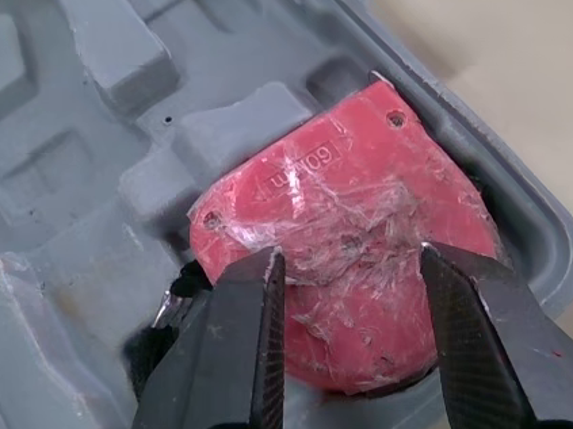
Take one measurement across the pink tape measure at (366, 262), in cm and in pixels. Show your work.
True span ≈ 5.1 cm
Edge pixels: (269, 144), (434, 344)
Span in pixels = √((434 - 269)² + (344 - 144)²) = 259 px
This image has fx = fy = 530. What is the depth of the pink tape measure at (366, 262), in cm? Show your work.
Depth = focal length · true span / span in pixels = 530 · 5.1 / 259 = 10.4 cm
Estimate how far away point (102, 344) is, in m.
0.110
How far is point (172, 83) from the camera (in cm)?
12.9
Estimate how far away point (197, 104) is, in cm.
12.6
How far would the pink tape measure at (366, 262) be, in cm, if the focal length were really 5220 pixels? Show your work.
Depth = focal length · true span / span in pixels = 5220 · 5.1 / 259 = 102.8 cm
